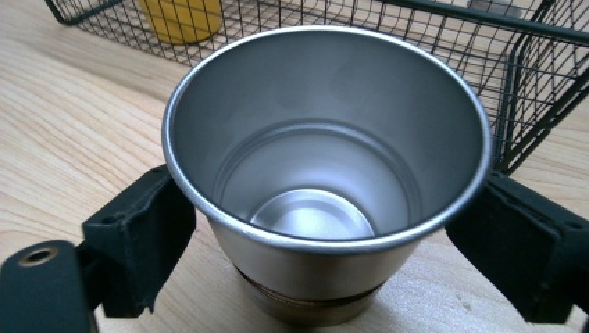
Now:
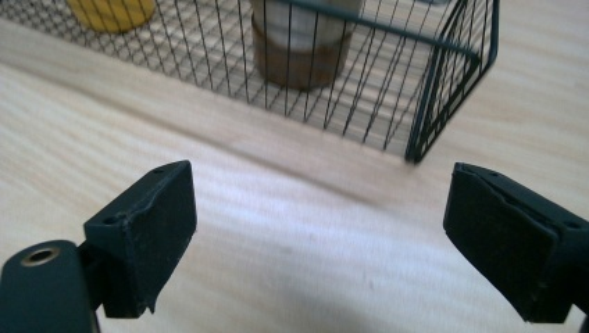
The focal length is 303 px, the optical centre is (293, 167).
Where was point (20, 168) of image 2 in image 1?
[97, 164]
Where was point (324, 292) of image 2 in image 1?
[412, 309]
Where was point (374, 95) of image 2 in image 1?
hidden
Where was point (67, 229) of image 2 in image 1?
hidden
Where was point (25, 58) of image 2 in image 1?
[106, 67]
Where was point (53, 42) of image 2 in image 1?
[130, 52]
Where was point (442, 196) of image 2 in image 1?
hidden
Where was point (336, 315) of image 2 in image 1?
out of view
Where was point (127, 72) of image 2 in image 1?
hidden
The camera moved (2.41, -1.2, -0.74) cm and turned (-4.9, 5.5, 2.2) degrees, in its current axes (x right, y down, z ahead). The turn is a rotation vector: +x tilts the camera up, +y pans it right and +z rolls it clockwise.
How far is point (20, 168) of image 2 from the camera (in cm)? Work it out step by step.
Same point in image 1: (97, 164)
Lens distortion: small
Corrected for the turn = (97, 164) rotated by (4.9, -5.5, -2.2) degrees = (52, 146)
Disparity in x = 52 - 20 = 32 px
Pixels from centre = 52 - 293 = -241 px
Depth = (focal length * move right - pixels from centre * move ahead) / disparity = (303 * 2.41 - (-241) * (-0.74)) / 32 = (730.23 - 178.34) / 32 = 551.89 / 32 = 17.2 cm
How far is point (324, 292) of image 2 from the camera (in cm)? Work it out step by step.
Same point in image 1: (412, 309)
Lens distortion: small
Corrected for the turn = (412, 309) rotated by (4.9, -5.5, -2.2) degrees = (381, 271)
Disparity in x = 381 - 324 = 57 px
Pixels from centre = 381 - 293 = 88 px
Depth = (focal length * move right - pixels from centre * move ahead) / disparity = (303 * 2.41 - 88 * (-0.74)) / 57 = (730.23 - (-65.12)) / 57 = 795.35 / 57 = 14.0 cm
